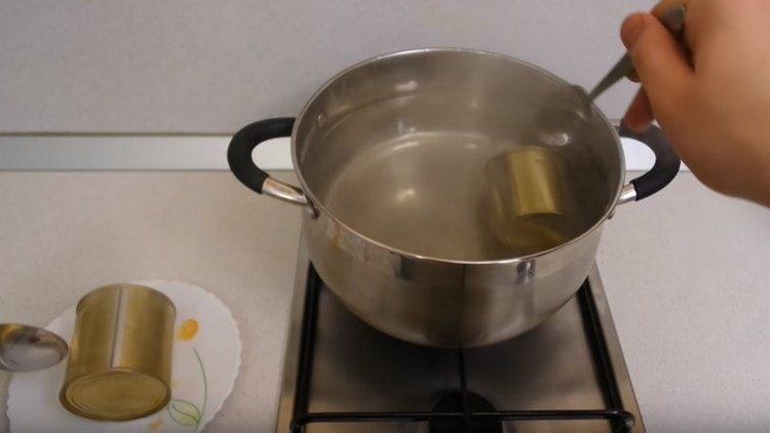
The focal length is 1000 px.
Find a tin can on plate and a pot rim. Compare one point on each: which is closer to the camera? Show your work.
Tin can on plate: at (120, 354), depth ≈ 67.8 cm
Pot rim: at (439, 260), depth ≈ 60.8 cm
Depths: 60.8 < 67.8
Answer: pot rim
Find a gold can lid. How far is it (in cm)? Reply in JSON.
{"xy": [115, 395], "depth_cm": 68.8}
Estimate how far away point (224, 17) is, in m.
0.82
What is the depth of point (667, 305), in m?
0.78
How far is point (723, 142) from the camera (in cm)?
58.4
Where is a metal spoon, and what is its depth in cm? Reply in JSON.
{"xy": [582, 101], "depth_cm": 75.9}
